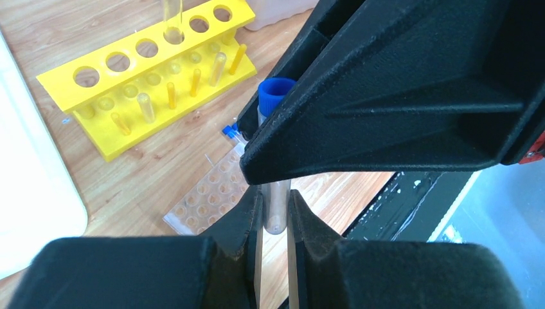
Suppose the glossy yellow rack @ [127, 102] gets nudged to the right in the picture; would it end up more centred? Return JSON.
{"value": "yes"}
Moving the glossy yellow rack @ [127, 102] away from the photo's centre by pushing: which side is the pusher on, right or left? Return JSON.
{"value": "right"}
